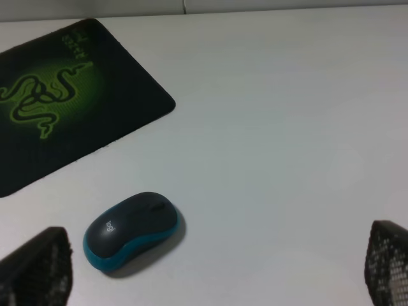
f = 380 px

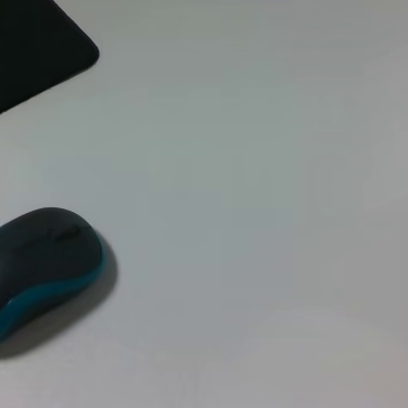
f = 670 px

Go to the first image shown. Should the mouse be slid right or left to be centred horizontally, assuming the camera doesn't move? right
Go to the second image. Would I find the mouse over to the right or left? left
